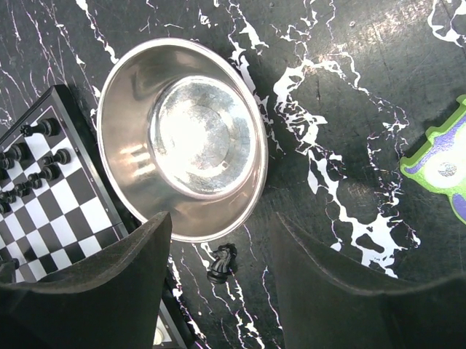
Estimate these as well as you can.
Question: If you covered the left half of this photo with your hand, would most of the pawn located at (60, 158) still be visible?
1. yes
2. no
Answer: 2.

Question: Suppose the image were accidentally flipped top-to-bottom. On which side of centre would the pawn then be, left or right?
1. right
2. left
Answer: 2.

